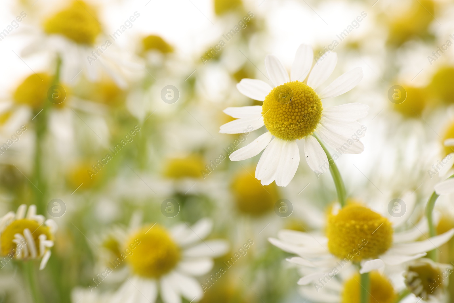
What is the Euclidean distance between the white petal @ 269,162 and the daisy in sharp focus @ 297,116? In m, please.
0.007 m.

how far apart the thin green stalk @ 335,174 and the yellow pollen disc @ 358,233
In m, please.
0.011 m.

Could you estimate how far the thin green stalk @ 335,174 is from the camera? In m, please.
0.075 m.

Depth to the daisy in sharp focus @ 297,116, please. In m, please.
0.076 m.

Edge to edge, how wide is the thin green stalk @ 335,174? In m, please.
0.001 m.

